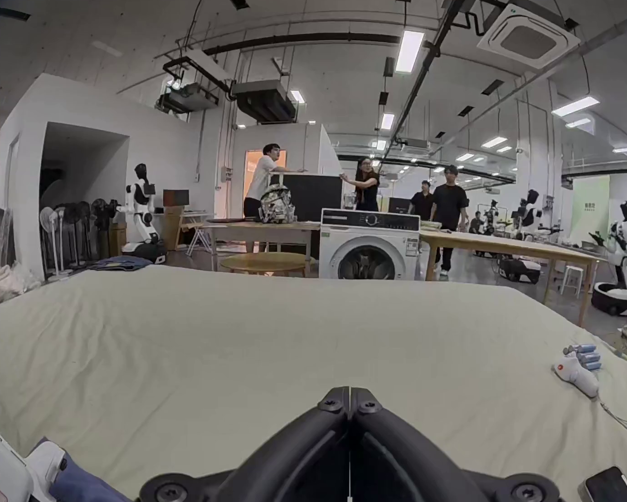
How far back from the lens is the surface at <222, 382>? 14.8 inches
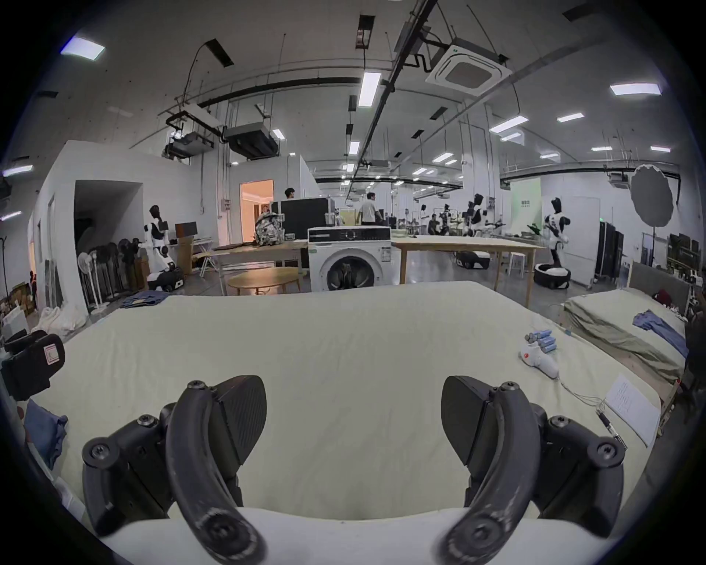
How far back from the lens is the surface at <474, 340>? 20.5 inches
